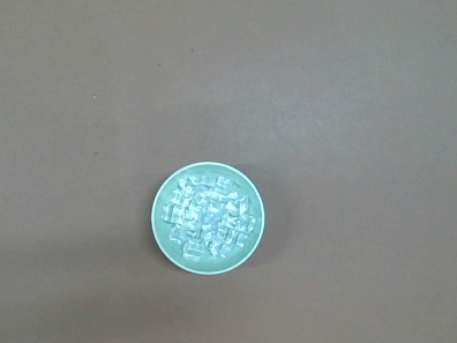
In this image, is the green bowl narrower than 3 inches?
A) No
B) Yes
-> A
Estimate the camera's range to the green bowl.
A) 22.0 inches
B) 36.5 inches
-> A
